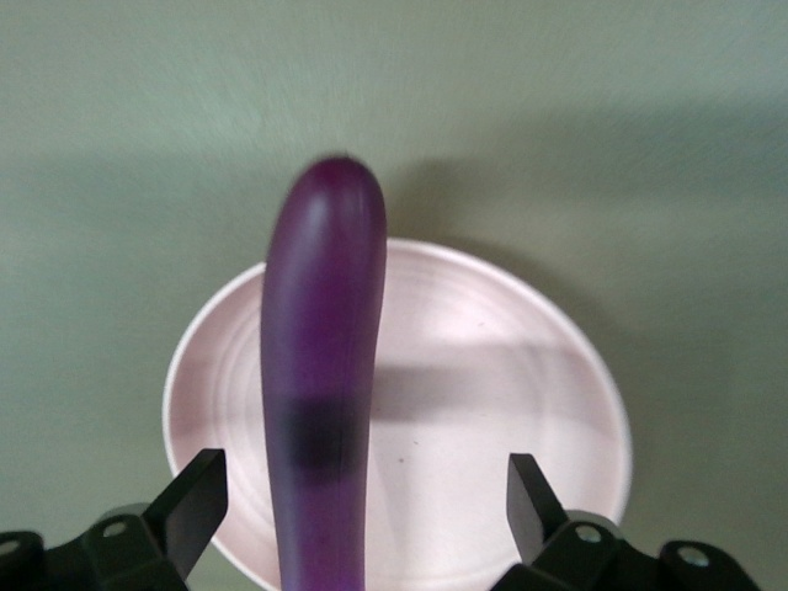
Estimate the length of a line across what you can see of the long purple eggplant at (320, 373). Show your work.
True size ~ 3.7 cm
Endpoints: (261, 370), (372, 377)
Size in the image = sqrt((372 - 261)**2 + (377 - 370)**2) = 111 px
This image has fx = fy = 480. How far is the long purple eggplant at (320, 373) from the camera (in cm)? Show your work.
Depth = focal length * true size / size in the image = 480 * 3.7 / 111 = 16.0 cm
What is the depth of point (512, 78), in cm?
17.0
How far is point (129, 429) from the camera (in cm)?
25.0
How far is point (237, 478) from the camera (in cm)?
23.0
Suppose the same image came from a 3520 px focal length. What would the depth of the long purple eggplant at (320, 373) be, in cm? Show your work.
Depth = focal length * true size / size in the image = 3520 * 3.7 / 111 = 117.3 cm
